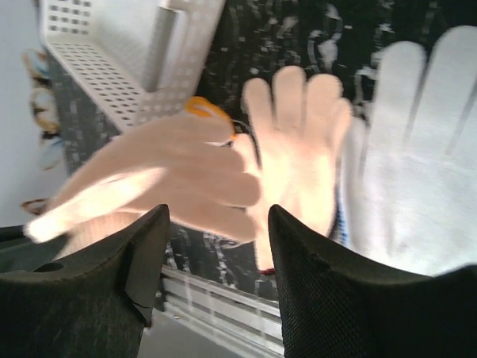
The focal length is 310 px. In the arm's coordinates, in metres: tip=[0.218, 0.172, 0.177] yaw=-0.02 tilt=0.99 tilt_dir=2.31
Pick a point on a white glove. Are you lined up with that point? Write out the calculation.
White glove: pixel (409, 197)
Spot straight below the gripper: (358, 167)
Offset right in the image ≈ 0.039 m
Offset up in the image ≈ -0.017 m
Image right, in the arm's axes = (cos(yaw), sin(yaw)) = (cos(-0.02), sin(-0.02)) = (1.000, -0.020)
Image up, in the arm's axes = (-sin(yaw), cos(yaw)) = (0.020, 1.000)
Move = offset right · image right + offset up · image up = 0.039 · (1.000, -0.020) + (-0.017) · (0.020, 1.000) = (0.039, -0.018) m
Target = tip + move = (0.218, 0.172) + (0.039, -0.018) = (0.257, 0.154) m
Length of the move = √(0.039² + (-0.018)²) = 0.043 m
Lined up (within 0.02 m)? 0.043 ≥ 0.02, so no
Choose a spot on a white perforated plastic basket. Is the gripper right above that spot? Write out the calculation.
White perforated plastic basket: pixel (132, 36)
Spot straight below the gripper: (358, 167)
Offset right in the image ≈ -0.337 m
Offset up in the image ≈ 0.144 m
Image right, in the arm's axes = (cos(yaw), sin(yaw)) = (cos(-0.02), sin(-0.02)) = (1.000, -0.020)
Image up, in the arm's axes = (-sin(yaw), cos(yaw)) = (0.020, 1.000)
Move = offset right · image right + offset up · image up = -0.337 · (1.000, -0.020) + 0.144 · (0.020, 1.000) = (-0.334, 0.151) m
Target = tip + move = (0.218, 0.172) + (-0.334, 0.151) = (-0.116, 0.323) m
Length of the move = √((-0.334)² + 0.151²) = 0.367 m
Lined up (within 0.02 m)? 0.367 ≥ 0.02, so no
